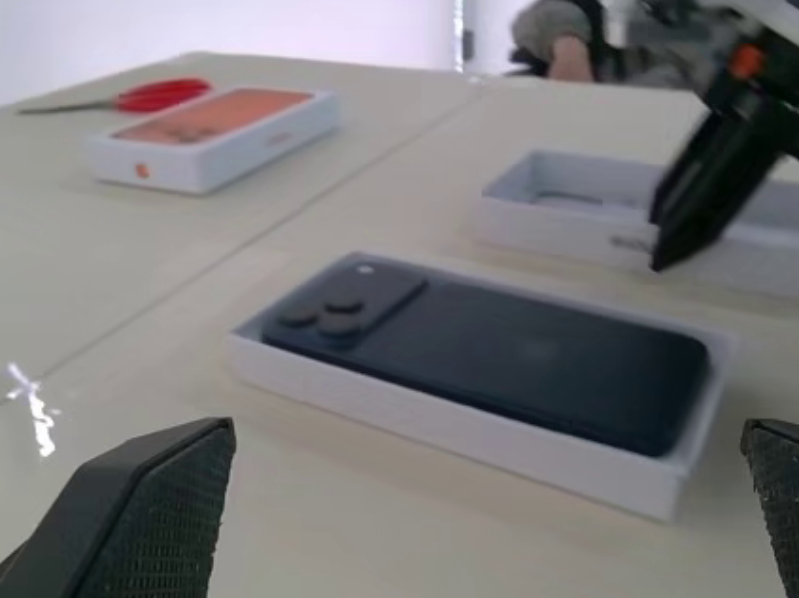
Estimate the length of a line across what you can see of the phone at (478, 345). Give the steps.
Real size ≈ 15.7 cm
Edges: (292, 296), (693, 403)
Size in pixels = √((693 − 292)² + (403 − 296)²) = 415 px
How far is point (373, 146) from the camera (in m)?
0.54
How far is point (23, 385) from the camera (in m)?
0.29
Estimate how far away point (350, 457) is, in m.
0.25
